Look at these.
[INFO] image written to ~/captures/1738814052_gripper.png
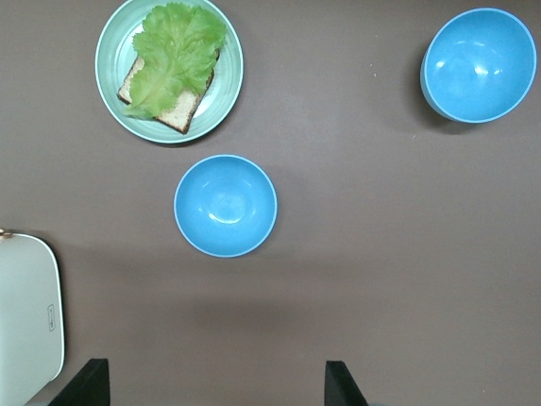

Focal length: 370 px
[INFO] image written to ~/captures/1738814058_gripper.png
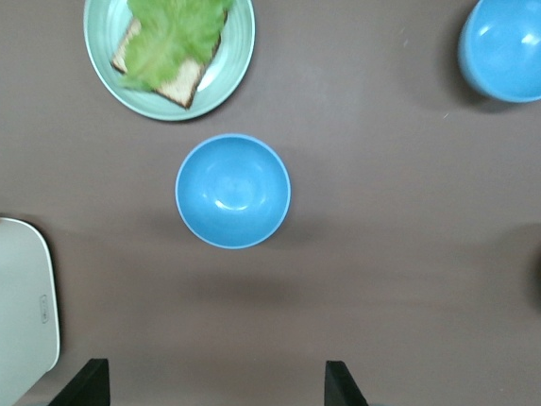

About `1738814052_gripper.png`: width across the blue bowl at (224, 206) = 14 centimeters
